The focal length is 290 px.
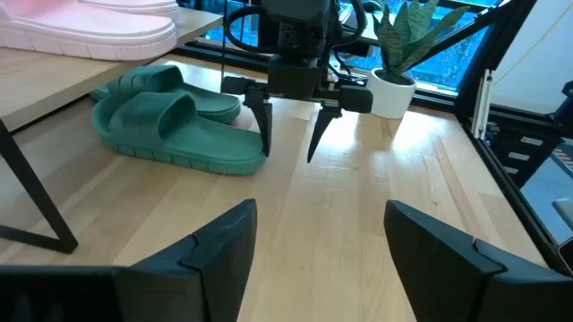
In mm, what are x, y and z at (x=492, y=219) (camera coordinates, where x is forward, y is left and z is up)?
(405, -287, -78)

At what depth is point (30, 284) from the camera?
0.117 feet

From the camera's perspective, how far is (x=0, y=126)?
18.4 cm

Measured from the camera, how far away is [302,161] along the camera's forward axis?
17.61 inches

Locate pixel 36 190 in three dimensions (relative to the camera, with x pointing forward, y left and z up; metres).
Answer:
(0.220, 0.194, -0.020)

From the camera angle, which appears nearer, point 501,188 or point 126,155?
point 126,155

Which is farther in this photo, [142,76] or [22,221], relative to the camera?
[142,76]

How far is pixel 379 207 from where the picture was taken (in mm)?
388

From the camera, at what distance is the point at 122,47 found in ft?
0.91

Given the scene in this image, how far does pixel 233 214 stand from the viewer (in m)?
0.09

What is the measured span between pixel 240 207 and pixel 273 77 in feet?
0.74

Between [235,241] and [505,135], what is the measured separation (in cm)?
80.6

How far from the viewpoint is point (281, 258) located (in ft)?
0.99

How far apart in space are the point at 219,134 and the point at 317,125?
15.1 cm

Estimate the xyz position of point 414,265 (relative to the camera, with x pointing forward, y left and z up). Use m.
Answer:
(0.083, -0.036, -0.029)

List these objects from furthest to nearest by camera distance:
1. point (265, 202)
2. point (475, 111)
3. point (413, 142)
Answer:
point (475, 111) → point (413, 142) → point (265, 202)

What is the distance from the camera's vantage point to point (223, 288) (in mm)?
72

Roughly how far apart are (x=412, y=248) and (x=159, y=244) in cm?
27.5

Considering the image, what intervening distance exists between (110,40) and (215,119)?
21.3cm

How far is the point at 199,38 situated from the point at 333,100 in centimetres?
59.8

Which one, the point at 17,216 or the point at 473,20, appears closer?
the point at 17,216

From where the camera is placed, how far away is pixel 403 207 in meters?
0.10

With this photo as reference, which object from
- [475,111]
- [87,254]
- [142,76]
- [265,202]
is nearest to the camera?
[87,254]
